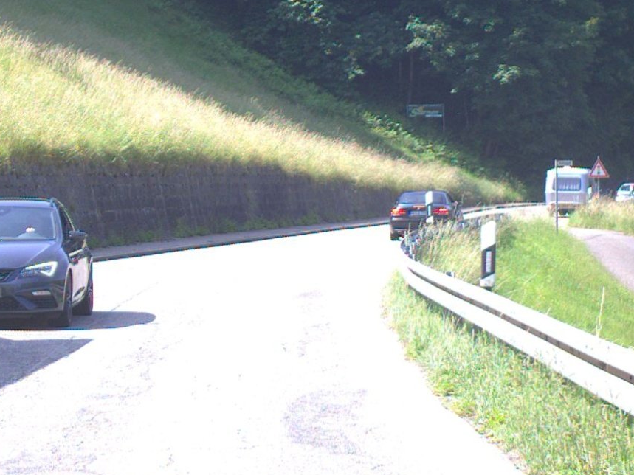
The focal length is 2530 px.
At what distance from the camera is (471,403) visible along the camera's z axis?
732 inches

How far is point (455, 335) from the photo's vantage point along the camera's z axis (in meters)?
23.4

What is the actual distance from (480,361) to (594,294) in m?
35.8

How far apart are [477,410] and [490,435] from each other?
1.24 m

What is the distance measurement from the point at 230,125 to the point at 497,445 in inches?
2391

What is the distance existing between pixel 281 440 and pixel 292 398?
317 centimetres

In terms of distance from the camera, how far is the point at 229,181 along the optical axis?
2895 inches

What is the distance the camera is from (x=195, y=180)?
69358mm

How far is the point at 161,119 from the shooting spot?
219ft

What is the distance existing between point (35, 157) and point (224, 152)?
760 inches

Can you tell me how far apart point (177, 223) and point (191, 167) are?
10.0 feet

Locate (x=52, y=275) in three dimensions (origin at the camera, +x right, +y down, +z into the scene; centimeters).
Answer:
(-296, 43, 2823)

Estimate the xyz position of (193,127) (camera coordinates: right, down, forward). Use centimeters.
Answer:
(-351, -309, 7159)

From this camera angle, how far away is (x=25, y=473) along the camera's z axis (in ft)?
44.8

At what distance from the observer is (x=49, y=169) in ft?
180

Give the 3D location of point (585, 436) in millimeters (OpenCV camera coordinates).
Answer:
(1409, 1039, 13352)

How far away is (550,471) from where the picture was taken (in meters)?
13.8

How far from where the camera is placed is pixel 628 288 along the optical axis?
61680 mm
